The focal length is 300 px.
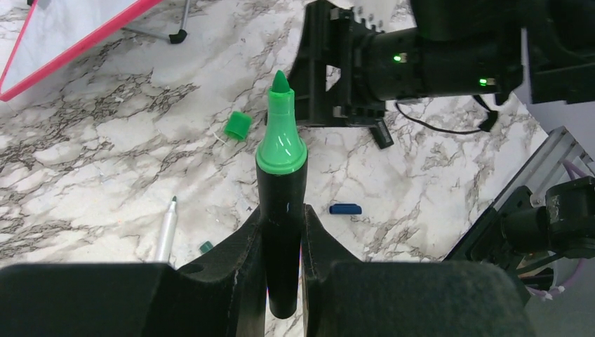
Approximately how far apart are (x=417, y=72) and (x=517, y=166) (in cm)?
43.9

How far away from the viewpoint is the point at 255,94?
16.11 inches

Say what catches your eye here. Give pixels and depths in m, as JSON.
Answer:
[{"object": "tilted red-framed whiteboard", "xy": [64, 36], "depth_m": 0.235}, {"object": "highlighter", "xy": [281, 176], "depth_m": 0.091}, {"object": "small green plastic cap", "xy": [237, 126], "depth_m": 0.370}]

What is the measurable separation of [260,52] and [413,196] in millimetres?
304

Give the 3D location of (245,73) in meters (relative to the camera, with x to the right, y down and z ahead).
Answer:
(-0.074, -0.135, 0.415)

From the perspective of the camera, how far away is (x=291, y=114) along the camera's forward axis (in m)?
0.090

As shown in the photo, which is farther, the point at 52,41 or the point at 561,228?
the point at 561,228

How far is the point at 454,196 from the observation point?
469 millimetres

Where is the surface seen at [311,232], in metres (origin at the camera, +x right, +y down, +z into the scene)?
(0.004, 0.021, 0.104)

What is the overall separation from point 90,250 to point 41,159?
0.106 meters

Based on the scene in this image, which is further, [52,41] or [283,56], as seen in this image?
[283,56]

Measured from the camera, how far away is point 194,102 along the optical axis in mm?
376

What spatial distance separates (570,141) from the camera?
616 mm

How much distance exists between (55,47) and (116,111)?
0.105 m

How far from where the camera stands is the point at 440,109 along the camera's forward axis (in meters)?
0.523

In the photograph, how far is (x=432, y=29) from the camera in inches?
7.56

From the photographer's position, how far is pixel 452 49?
209 mm

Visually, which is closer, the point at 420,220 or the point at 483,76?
the point at 483,76
